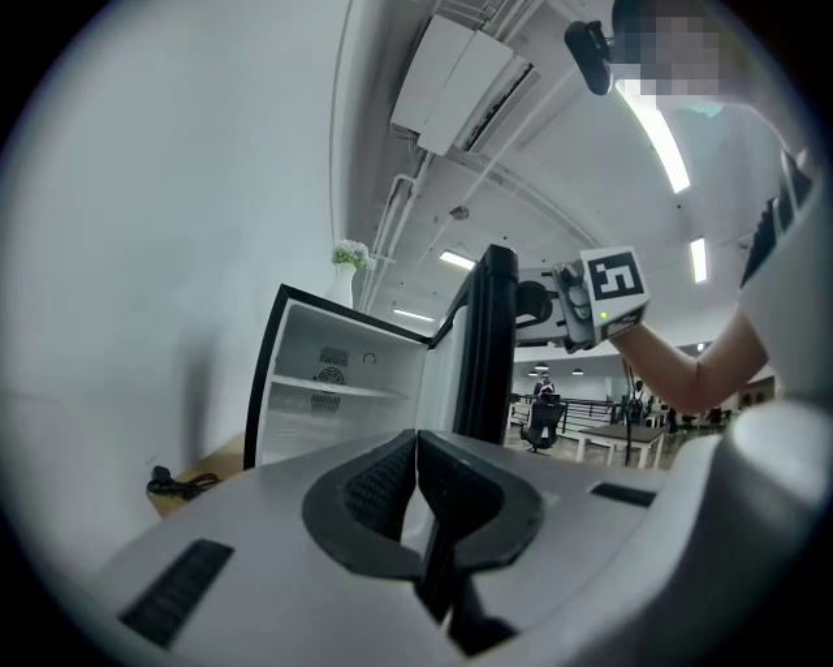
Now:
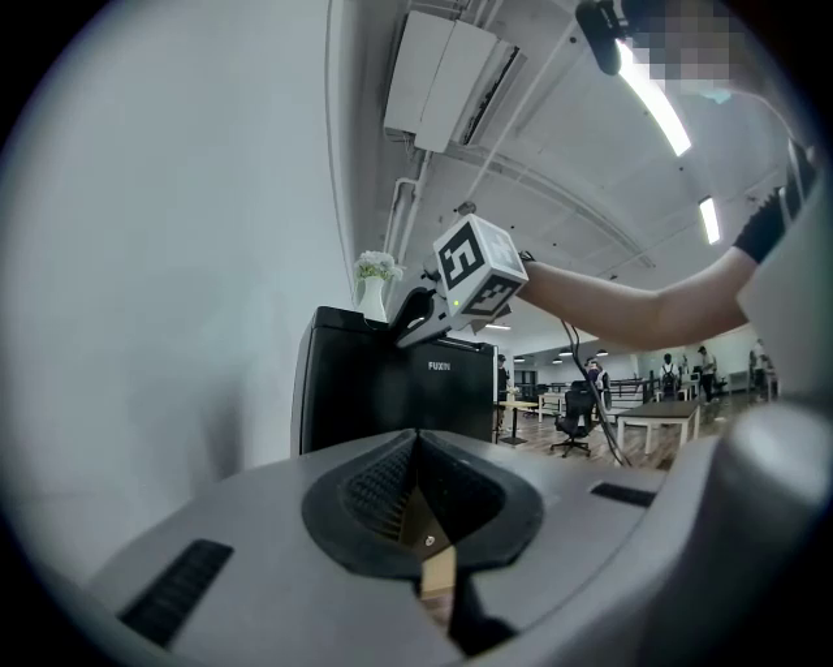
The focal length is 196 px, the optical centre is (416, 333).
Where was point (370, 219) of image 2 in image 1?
[366, 209]
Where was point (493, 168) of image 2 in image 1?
[493, 178]
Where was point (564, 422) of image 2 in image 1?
[528, 432]
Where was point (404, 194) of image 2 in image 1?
[401, 190]
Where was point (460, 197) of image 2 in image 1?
[455, 200]
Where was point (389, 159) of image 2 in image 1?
[392, 154]
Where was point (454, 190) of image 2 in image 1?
[451, 193]
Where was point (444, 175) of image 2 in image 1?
[443, 177]
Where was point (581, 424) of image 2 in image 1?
[544, 435]
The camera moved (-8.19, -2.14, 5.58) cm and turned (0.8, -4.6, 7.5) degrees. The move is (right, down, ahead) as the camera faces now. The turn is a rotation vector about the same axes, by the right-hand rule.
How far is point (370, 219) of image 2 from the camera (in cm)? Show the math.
In image 1: (366, 209)
Lens distortion: too large to triangulate
Estimated depth ≈ 277.0 cm
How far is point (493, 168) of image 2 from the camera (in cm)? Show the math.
In image 1: (493, 178)
Lens distortion: too large to triangulate
Estimated depth ≈ 181.4 cm
